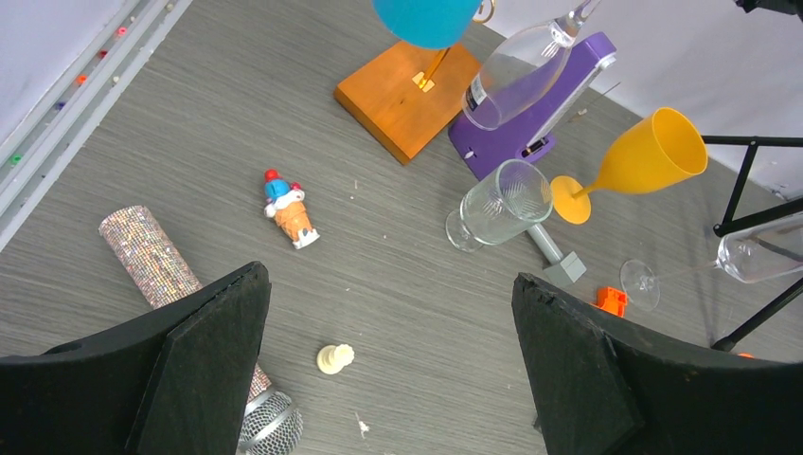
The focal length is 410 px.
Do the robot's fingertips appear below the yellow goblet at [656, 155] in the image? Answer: yes
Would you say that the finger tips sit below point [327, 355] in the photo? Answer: no
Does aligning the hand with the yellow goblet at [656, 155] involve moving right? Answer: yes
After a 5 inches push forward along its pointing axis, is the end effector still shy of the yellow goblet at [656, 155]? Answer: yes
